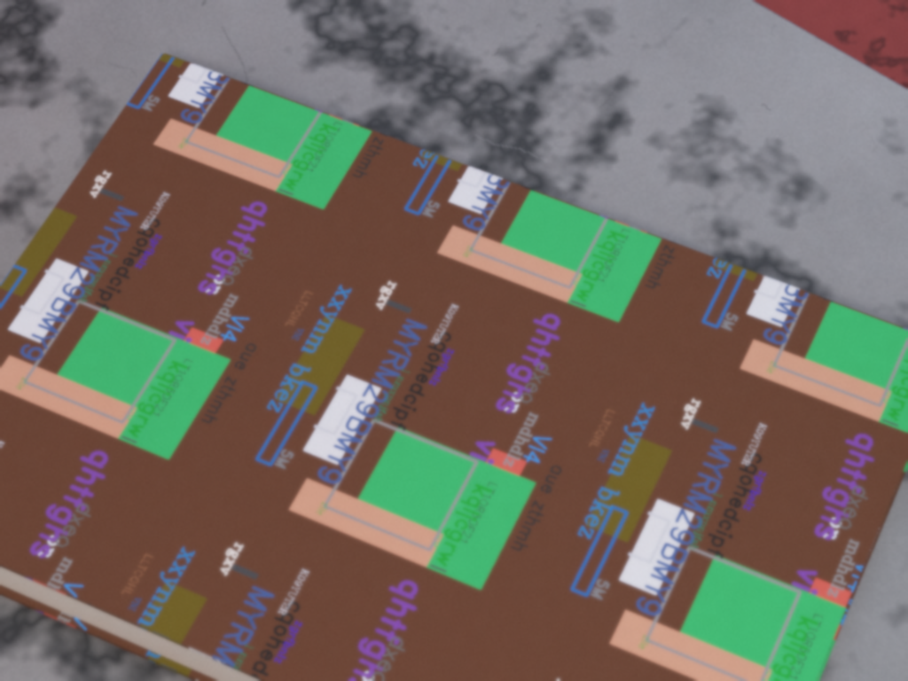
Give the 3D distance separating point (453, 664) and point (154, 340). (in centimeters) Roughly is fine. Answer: approximately 9 cm
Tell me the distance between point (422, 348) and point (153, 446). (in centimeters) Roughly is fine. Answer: approximately 5 cm
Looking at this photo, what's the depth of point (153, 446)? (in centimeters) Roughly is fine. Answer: approximately 43 cm
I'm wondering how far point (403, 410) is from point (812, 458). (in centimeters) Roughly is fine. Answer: approximately 8 cm
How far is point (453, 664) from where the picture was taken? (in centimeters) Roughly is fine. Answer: approximately 40 cm
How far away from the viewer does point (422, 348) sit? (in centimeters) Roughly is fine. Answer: approximately 44 cm
